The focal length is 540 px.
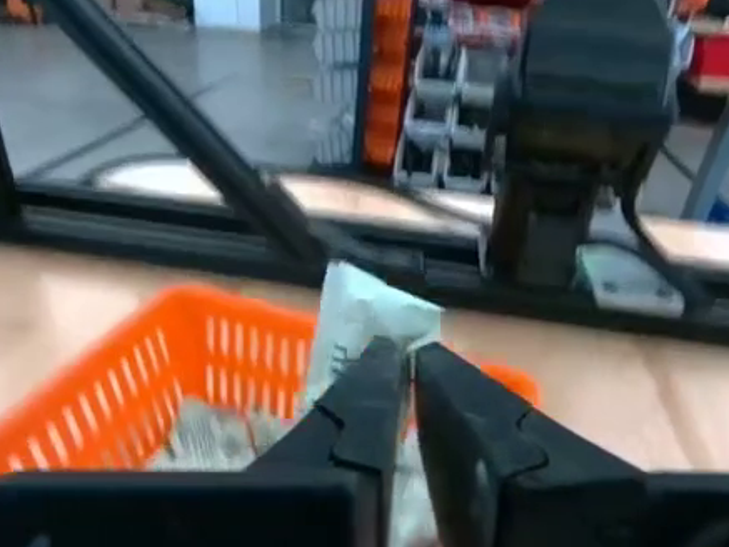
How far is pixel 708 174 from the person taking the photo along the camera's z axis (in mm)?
2101

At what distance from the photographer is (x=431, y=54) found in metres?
1.786

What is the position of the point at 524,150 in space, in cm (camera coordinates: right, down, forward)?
(8.0, -6.2, 27.4)

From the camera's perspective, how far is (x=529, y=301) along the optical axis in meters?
0.317

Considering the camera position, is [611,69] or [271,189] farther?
[271,189]

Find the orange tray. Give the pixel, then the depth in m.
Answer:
[130, 381], 0.201 m

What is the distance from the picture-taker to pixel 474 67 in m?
1.756

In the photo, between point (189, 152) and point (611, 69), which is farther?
point (189, 152)

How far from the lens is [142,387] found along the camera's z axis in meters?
0.206

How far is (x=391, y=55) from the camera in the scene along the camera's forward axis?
2.065m

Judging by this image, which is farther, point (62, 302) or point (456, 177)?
point (456, 177)

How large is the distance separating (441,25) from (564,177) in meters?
1.692

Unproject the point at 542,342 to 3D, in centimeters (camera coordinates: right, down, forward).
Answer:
(10.0, 3.9, 30.6)

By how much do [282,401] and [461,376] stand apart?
0.151m

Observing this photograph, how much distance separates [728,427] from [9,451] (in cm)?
29.5

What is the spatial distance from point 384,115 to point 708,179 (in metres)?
1.277

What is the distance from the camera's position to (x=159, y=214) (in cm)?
36.6

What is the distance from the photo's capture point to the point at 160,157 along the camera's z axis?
485mm
